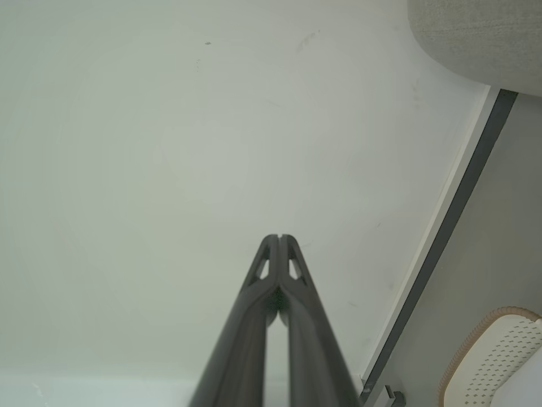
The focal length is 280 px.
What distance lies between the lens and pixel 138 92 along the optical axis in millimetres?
512

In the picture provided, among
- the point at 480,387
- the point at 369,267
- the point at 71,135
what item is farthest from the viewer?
the point at 369,267

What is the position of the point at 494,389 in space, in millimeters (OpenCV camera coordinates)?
(403, 333, 434)

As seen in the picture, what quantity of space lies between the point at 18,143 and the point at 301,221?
58.8 centimetres

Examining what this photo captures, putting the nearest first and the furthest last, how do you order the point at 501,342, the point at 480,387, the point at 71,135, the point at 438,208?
the point at 501,342 → the point at 480,387 → the point at 71,135 → the point at 438,208

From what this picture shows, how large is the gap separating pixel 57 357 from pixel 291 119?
101.3 centimetres

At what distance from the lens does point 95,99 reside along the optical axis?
51.5 centimetres

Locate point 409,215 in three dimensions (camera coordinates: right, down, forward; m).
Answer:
(0.333, 0.027, 0.646)

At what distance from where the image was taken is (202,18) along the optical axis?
462 millimetres

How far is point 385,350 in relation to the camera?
882mm

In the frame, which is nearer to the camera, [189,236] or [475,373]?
[475,373]

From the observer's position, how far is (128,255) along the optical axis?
674 millimetres

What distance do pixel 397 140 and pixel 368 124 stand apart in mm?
73

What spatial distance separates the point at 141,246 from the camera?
663 mm

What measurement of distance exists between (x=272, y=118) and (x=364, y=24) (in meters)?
0.218

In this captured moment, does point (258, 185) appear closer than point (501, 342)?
No

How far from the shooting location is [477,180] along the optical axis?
1.967 ft

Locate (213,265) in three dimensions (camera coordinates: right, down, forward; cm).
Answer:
(-14.8, 15.8, 69.8)

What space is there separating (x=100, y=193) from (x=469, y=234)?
0.830 metres

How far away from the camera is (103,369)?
2.881ft

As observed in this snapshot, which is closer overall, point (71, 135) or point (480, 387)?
point (480, 387)

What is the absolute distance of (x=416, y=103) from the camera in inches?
20.82

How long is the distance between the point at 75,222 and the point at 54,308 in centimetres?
31.2
